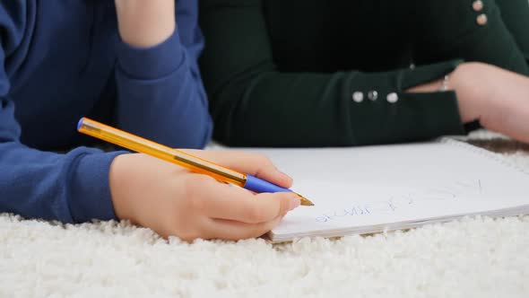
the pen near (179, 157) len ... 0.141 m.
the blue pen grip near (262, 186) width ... 0.007 m.
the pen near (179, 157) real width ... 0.007 m.
